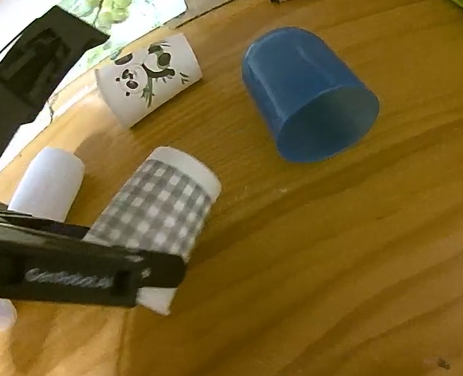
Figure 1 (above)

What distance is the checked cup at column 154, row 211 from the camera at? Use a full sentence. The checked cup at column 154, row 211 appears at a camera distance of 20.1 cm.
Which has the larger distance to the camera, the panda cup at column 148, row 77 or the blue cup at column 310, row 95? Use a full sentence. In this photo, of the panda cup at column 148, row 77 and the blue cup at column 310, row 95, the more distant one is the panda cup.
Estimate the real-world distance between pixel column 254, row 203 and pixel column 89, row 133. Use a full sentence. A string stretched from pixel column 254, row 203 to pixel column 89, row 133 would measure 23.3 cm.
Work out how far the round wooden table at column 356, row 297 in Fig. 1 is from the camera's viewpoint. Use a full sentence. Along the camera's viewing axis, the round wooden table at column 356, row 297 in Fig. 1 is 20.5 cm out.
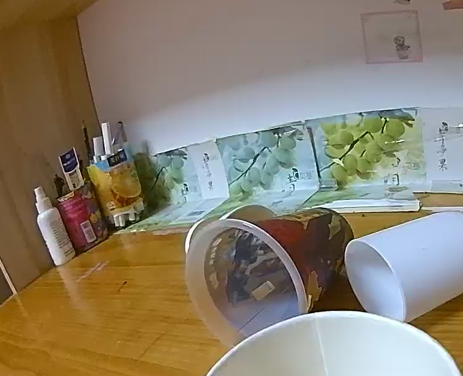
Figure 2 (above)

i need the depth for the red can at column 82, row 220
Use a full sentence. The scene depth at the red can at column 82, row 220 is 61.0 cm.
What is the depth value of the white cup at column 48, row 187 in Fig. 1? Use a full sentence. The range from the camera to the white cup at column 48, row 187 in Fig. 1 is 31.4 cm.
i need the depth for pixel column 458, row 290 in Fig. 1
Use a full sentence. Looking through the camera, pixel column 458, row 290 in Fig. 1 is about 18.2 cm away.
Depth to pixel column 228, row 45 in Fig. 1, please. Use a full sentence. The estimated depth of pixel column 228, row 45 in Fig. 1 from the camera is 37.6 cm.
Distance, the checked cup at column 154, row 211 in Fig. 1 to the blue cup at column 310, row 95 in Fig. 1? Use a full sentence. The 3D distance between the checked cup at column 154, row 211 in Fig. 1 and the blue cup at column 310, row 95 in Fig. 1 comes to 10.9 cm.
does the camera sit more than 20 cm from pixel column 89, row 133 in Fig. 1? yep
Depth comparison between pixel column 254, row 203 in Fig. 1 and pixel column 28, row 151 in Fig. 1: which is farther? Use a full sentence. Ranking pixel column 254, row 203 in Fig. 1 and pixel column 28, row 151 in Fig. 1 by depth, the farther comes out as pixel column 28, row 151 in Fig. 1.
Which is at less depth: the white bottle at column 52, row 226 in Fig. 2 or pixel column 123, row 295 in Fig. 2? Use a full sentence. Out of the white bottle at column 52, row 226 in Fig. 2 and pixel column 123, row 295 in Fig. 2, closest to the camera is pixel column 123, row 295 in Fig. 2.
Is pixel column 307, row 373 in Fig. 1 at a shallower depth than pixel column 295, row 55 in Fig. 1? yep
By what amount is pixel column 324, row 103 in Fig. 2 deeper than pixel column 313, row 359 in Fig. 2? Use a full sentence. Pixel column 324, row 103 in Fig. 2 sits deeper in the scene than pixel column 313, row 359 in Fig. 2, by 38.7 cm.
